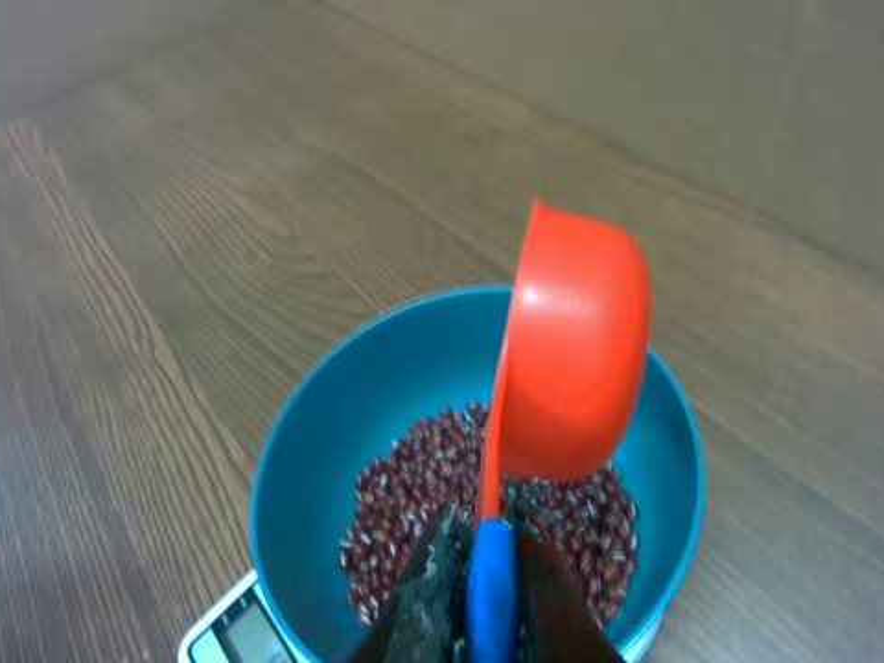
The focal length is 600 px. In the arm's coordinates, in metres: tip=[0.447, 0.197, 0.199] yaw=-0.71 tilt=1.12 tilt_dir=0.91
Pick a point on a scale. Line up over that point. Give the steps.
Scale: pixel (244, 617)
Going straight down, the gripper lands: below the picture
Gap right in the picture ≈ -0.143 m
Gap up in the picture ≈ 0.039 m
Picture right, in the arm's axes = (cos(yaw), sin(yaw)) = (cos(-0.71), sin(-0.71)) = (0.758, -0.652)
Picture up, in the arm's axes = (-sin(yaw), cos(yaw)) = (0.652, 0.758)
Move = gap right · picture right + gap up · picture up = -0.143 · (0.758, -0.652) + 0.039 · (0.652, 0.758) = (-0.083, 0.123) m
New position = tip + move = (0.447, 0.197) + (-0.083, 0.123) = (0.364, 0.320) m
Distance to move = √((-0.083)² + 0.123²) = 0.148 m
Lined up to begin with (within 0.02 m)? 0.148 ≥ 0.02, so no
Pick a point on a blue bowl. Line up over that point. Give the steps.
Blue bowl: pixel (411, 365)
Going straight down, the gripper lands: below the picture
Gap right in the picture ≈ -0.059 m
Gap up in the picture ≈ 0.138 m
Picture right, in the arm's axes = (cos(yaw), sin(yaw)) = (cos(-0.71), sin(-0.71)) = (0.758, -0.652)
Picture up, in the arm's axes = (-sin(yaw), cos(yaw)) = (0.652, 0.758)
Move = gap right · picture right + gap up · picture up = -0.059 · (0.758, -0.652) + 0.138 · (0.652, 0.758) = (0.045, 0.143) m
New position = tip + move = (0.447, 0.197) + (0.045, 0.143) = (0.492, 0.340) m
Distance to move = √(0.045² + 0.143²) = 0.150 m
Lined up to begin with (within 0.02 m)? 0.150 ≥ 0.02, so no
